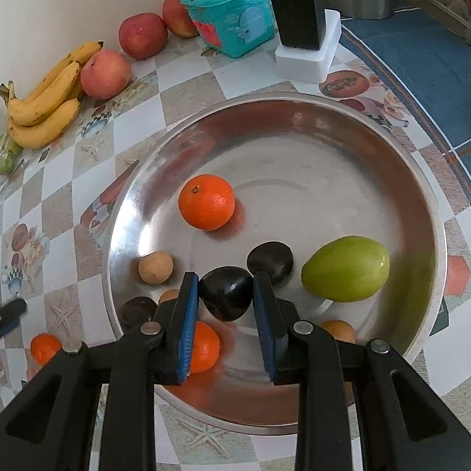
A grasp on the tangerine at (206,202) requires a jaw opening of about 39 mm.
